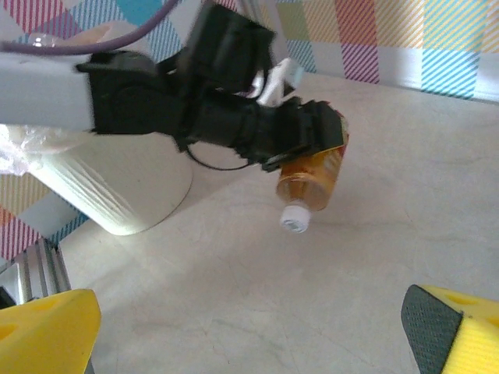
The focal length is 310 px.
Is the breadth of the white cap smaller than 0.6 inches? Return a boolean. False
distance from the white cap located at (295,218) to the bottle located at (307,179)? 2 inches
